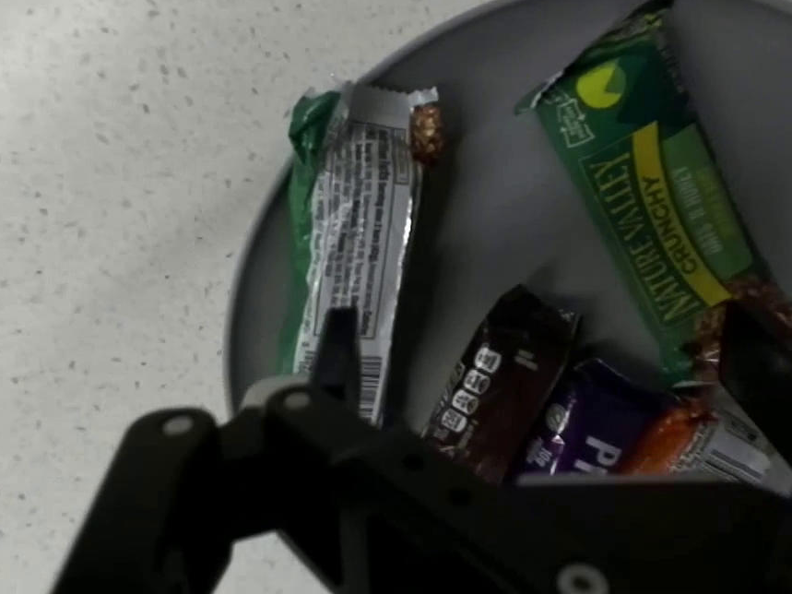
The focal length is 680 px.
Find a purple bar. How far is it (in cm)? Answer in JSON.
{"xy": [593, 420], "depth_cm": 22.6}
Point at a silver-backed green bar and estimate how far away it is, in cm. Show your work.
Position in the image: (362, 198)
Opposite edges: (293, 237), (406, 257)
Size in the image = √((406 − 293)² + (257 − 237)²) = 115 px
True size ≈ 3.6 cm
Distance from the camera = focal length × true size ÷ size in the image = 680 × 3.6 ÷ 115 = 21.3 cm
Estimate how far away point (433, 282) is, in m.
0.24
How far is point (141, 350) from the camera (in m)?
0.24
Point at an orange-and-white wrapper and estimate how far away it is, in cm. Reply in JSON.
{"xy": [670, 437], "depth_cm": 22.6}
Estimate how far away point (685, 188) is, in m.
0.21
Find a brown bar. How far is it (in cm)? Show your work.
Position in the image: (504, 382)
Opposite edges: (460, 359), (545, 404)
Size in the image = √((545 − 460)² + (404 − 359)²) = 96 px
True size ≈ 3.2 cm
Distance from the camera = focal length × true size ÷ size in the image = 680 × 3.2 ÷ 96 = 22.7 cm
